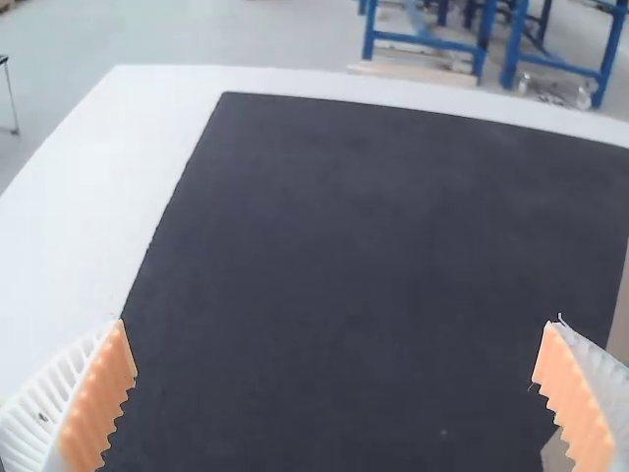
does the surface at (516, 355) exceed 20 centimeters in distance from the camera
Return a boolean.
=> True
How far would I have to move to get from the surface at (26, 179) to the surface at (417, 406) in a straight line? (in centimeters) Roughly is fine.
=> Approx. 58 centimeters
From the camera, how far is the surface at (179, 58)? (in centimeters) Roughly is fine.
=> Approx. 313 centimeters
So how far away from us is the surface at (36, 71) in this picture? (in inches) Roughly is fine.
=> Approx. 114 inches
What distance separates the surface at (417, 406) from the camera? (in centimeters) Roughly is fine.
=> Approx. 43 centimeters
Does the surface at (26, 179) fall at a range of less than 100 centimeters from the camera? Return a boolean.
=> True
